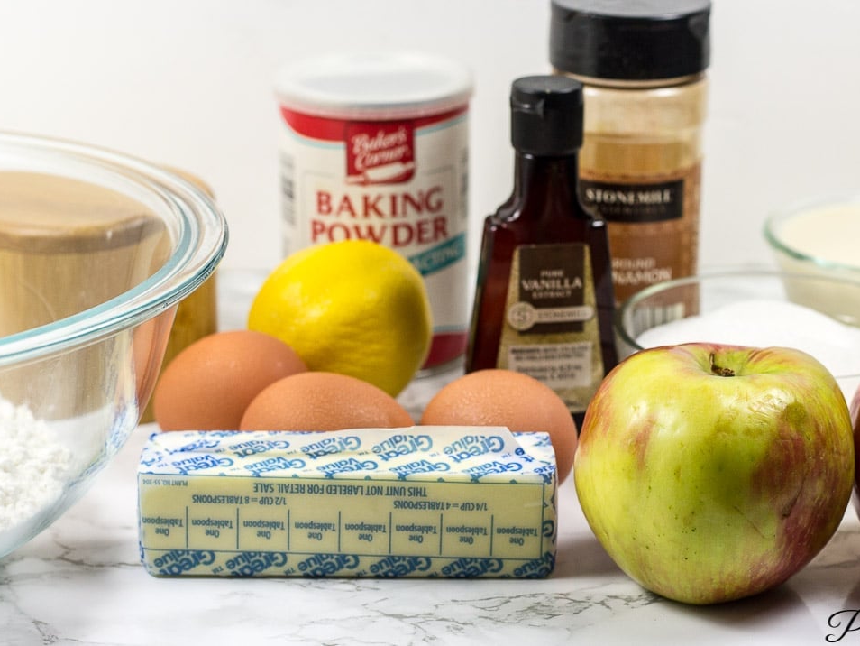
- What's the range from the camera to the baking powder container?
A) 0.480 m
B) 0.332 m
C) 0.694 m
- C
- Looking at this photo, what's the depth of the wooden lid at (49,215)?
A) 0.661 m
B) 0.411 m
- A
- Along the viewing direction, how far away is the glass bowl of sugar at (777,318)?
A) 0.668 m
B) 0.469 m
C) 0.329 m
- A
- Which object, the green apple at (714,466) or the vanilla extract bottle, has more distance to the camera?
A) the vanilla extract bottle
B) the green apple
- A
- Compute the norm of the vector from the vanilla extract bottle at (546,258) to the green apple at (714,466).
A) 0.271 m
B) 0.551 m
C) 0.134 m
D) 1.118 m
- C
